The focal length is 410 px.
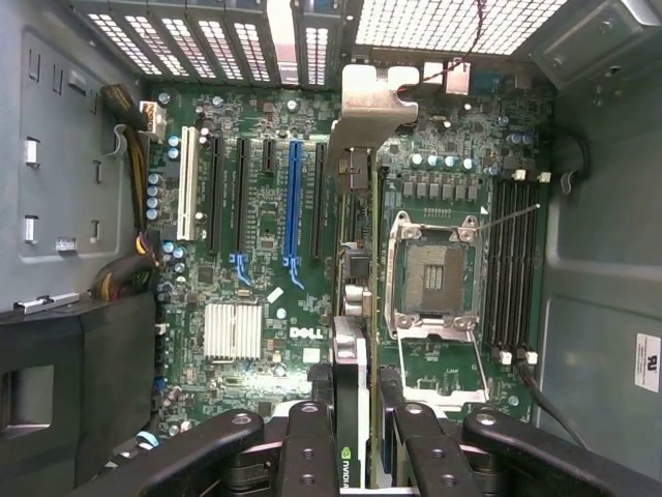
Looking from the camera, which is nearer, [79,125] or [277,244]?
[79,125]

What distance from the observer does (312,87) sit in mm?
314

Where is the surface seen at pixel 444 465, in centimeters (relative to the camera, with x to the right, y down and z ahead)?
(2.3, 4.2, 8.0)

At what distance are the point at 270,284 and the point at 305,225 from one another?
5.4 cm

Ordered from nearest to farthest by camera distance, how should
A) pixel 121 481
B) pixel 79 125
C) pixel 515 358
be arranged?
1. pixel 121 481
2. pixel 79 125
3. pixel 515 358

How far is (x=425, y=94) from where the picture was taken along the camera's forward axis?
31.5 cm

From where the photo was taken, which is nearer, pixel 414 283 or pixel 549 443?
pixel 549 443

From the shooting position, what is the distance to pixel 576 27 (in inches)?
9.15

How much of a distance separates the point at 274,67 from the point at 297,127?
0.165ft

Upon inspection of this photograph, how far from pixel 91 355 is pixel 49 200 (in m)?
0.086

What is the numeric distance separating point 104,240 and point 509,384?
0.327 meters

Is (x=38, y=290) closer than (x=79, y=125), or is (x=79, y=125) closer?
(x=38, y=290)

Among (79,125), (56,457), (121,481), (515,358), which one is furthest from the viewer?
(515,358)

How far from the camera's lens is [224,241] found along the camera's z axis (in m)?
0.321

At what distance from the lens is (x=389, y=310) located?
0.326m

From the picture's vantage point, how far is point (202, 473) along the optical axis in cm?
8.6

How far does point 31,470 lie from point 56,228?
0.400 feet

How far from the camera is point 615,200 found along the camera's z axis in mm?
261

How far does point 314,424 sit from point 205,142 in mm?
261

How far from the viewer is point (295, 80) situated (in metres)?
0.303

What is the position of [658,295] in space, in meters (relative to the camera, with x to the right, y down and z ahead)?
(0.181, 0.023, 0.222)

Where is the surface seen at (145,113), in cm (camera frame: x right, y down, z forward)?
(-12.9, -9.8, 28.3)

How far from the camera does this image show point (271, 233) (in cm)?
32.3
